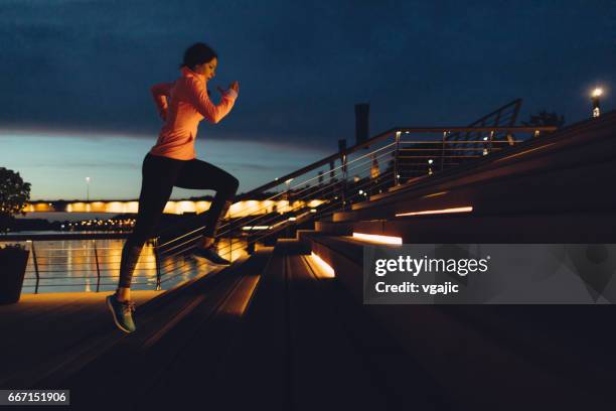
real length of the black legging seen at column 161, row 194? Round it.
~3 feet
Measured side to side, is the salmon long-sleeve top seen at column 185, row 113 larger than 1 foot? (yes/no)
yes
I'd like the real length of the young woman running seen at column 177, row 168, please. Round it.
~5 feet
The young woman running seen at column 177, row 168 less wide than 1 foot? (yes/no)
no
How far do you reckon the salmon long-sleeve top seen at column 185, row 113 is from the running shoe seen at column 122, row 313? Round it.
~4 feet
